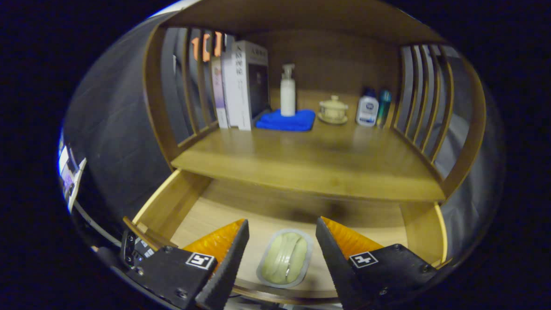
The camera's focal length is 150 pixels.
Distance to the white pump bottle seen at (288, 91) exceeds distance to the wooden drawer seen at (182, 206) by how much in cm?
About 13.8 cm.
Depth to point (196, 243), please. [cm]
Close to 8.1 cm.
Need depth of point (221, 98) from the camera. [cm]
About 34.2 cm from the camera.
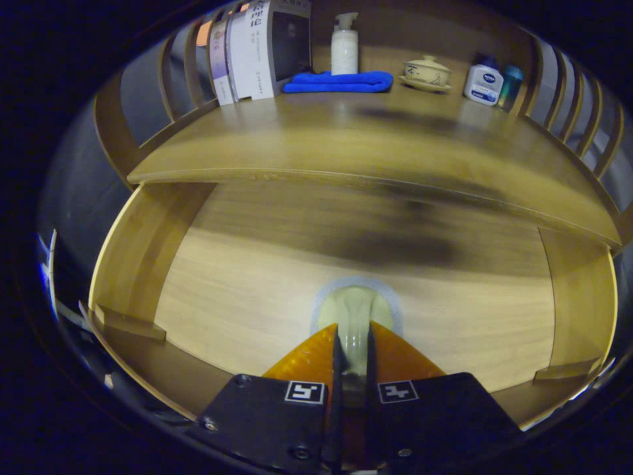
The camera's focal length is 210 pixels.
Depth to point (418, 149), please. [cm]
Close to 10.7 cm.
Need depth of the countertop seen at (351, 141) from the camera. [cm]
About 11.7 cm from the camera.
